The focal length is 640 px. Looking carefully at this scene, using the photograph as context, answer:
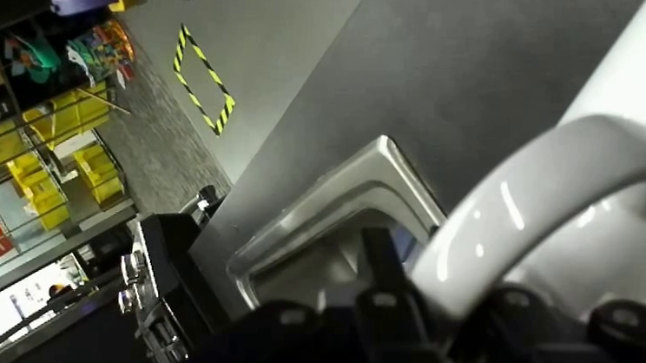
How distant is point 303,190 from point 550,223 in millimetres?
427

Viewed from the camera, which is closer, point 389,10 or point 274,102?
point 389,10

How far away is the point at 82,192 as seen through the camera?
5644 mm

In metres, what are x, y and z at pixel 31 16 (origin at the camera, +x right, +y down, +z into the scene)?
(-1.692, -0.955, 3.673)

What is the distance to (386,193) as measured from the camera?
418 mm

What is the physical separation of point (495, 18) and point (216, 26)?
2488mm

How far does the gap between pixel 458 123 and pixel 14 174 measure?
5622mm

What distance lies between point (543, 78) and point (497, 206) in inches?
6.80

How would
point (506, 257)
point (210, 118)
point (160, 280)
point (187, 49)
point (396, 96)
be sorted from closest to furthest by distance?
point (506, 257)
point (396, 96)
point (160, 280)
point (187, 49)
point (210, 118)

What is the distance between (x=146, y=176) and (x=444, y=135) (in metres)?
4.97

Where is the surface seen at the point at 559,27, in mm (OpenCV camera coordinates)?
(93, -61, 257)

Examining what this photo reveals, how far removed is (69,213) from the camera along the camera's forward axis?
559.3cm

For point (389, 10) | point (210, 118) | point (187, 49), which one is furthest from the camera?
point (210, 118)

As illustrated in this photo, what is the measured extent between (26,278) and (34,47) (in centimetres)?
266.6

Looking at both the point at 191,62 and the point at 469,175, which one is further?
the point at 191,62

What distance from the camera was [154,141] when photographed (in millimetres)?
4356

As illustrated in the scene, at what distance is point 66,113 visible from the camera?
4558 mm

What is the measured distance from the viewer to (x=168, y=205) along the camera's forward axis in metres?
4.94

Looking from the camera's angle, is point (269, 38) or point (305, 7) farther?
point (269, 38)

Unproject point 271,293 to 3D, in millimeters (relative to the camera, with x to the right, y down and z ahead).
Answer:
(-69, 148, 834)

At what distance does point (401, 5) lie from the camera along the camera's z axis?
1.065 feet

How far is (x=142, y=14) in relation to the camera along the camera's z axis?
10.795 feet

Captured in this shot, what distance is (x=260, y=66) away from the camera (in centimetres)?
251.5
